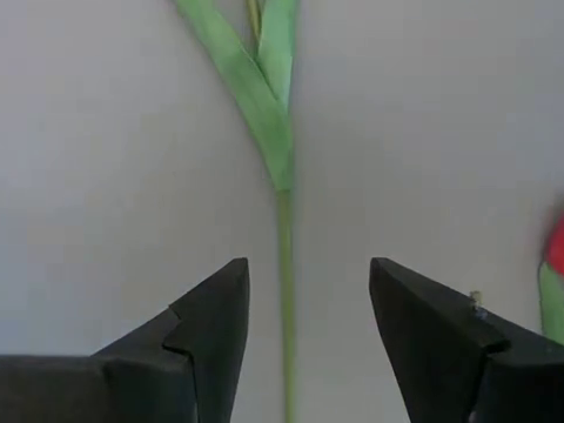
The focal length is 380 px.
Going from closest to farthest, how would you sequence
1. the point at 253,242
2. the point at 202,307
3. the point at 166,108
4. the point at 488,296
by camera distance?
the point at 202,307 < the point at 166,108 < the point at 253,242 < the point at 488,296

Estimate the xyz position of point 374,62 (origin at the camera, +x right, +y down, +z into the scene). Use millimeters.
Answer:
(41, -67, 172)

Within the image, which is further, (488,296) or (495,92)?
(488,296)

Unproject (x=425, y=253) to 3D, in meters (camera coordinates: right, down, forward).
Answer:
(0.075, 0.022, 0.200)

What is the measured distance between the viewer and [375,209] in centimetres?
19.0

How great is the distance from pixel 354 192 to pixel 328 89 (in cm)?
5.0

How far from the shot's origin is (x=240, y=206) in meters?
0.179

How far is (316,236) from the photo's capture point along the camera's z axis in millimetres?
190

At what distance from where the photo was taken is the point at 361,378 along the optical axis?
0.215m

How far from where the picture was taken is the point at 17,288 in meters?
0.168

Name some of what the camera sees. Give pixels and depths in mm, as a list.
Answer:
- long green stem (283, 295): 195 mm

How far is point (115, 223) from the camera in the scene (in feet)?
0.561

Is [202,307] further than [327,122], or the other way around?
[327,122]

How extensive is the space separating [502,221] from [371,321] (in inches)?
3.39

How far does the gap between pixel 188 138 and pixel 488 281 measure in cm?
17.4

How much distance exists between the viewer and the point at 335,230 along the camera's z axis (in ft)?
0.625

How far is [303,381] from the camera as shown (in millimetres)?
211

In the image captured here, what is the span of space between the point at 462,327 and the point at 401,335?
0.022 metres
